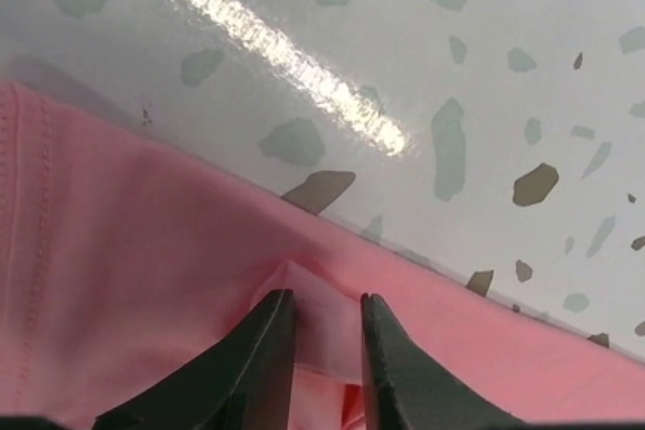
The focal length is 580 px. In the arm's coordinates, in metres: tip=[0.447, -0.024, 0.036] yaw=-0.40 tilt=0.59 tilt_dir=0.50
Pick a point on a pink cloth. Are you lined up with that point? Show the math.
Pink cloth: pixel (63, 258)
Where the gripper would land: (310, 282)
Gap right in the image ≈ -0.058 m
Gap up in the image ≈ 0.019 m
Image right, in the arm's axes = (cos(yaw), sin(yaw)) = (cos(-0.40), sin(-0.40)) = (0.921, -0.389)
Image up, in the arm's axes = (-sin(yaw), cos(yaw)) = (0.389, 0.921)
Move = gap right × image right + gap up × image up = -0.058 × (0.921, -0.389) + 0.019 × (0.389, 0.921) = (-0.046, 0.040) m
Goal = tip + move = (0.447, -0.024) + (-0.046, 0.040) = (0.401, 0.016) m
Distance to move = √((-0.046)² + 0.040²) = 0.061 m
Lined up (within 0.02 m)? 0.061 ≥ 0.02, so no
